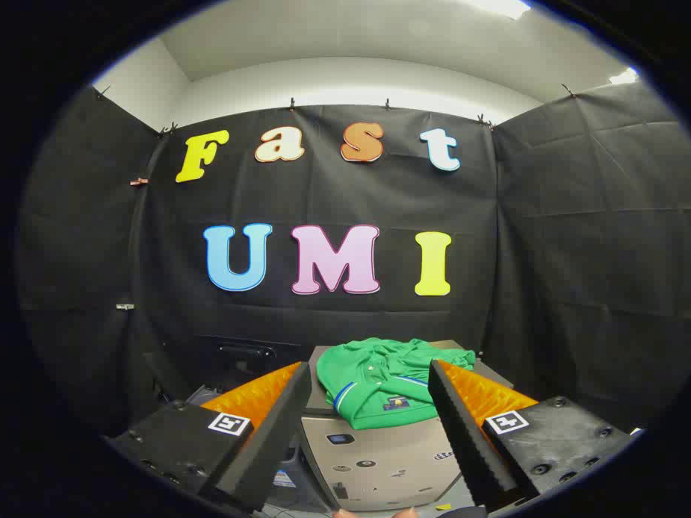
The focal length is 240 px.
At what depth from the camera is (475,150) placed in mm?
1001

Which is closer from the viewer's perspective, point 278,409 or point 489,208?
point 278,409

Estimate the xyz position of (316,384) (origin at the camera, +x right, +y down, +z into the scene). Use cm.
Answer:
(-5.8, 25.1, 37.8)

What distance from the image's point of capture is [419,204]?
98.5 cm

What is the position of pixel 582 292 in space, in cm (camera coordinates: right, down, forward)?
(78.5, 12.2, 52.2)

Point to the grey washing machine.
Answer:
(382, 457)

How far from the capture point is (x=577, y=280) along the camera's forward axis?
0.552m

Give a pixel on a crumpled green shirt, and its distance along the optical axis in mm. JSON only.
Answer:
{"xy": [382, 382], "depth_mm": 348}

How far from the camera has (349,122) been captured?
1.019 meters

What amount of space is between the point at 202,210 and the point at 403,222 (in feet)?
2.969

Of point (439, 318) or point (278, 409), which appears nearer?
point (278, 409)

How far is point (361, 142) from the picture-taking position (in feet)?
3.327

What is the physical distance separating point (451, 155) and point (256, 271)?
1.071 meters

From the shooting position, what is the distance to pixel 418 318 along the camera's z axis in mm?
962

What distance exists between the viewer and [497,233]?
3.178 ft

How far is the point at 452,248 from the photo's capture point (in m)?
0.971

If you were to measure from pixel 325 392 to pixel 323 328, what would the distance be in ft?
2.031

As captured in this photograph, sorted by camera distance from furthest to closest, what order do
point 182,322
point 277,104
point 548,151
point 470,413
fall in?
point 277,104 > point 182,322 > point 548,151 > point 470,413

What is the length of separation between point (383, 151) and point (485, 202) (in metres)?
0.549
